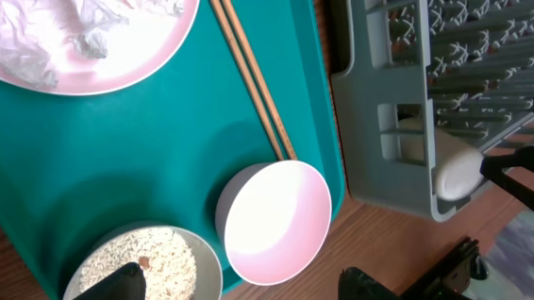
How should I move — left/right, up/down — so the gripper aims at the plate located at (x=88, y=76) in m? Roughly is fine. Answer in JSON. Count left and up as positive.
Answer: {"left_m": 0.11, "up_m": 0.04}
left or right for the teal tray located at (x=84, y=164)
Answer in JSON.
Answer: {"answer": "left"}
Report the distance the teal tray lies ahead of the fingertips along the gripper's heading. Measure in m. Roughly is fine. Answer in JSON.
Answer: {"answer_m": 0.15}
